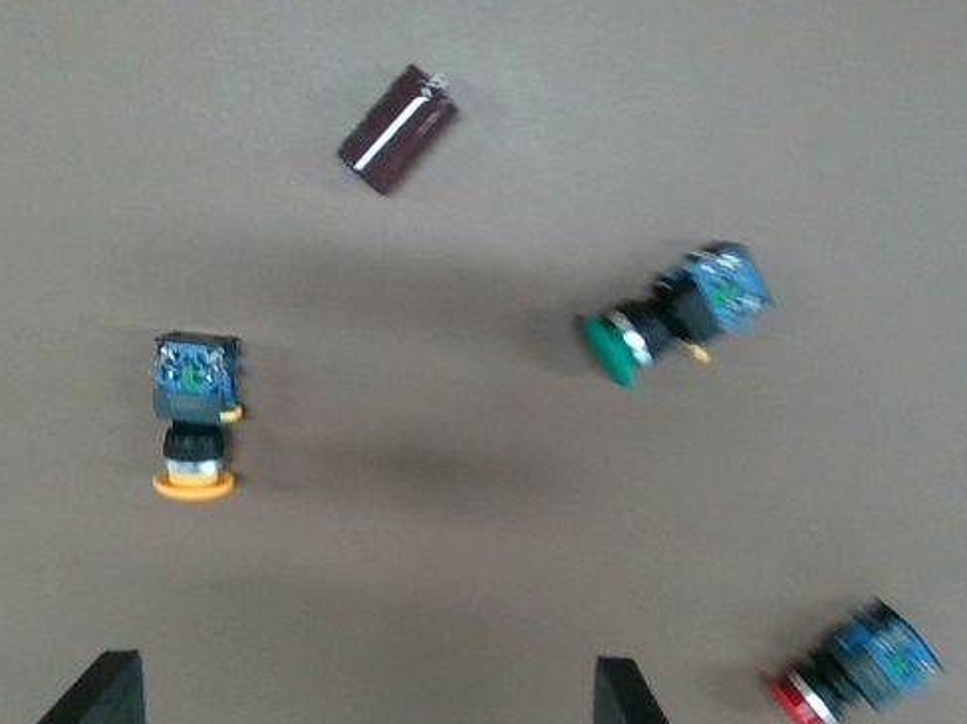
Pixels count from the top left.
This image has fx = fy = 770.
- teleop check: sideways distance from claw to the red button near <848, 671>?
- Right: 9.2 inches.
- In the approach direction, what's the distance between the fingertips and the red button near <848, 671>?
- 8.6 inches.
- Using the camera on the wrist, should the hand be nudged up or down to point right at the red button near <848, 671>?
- Down.
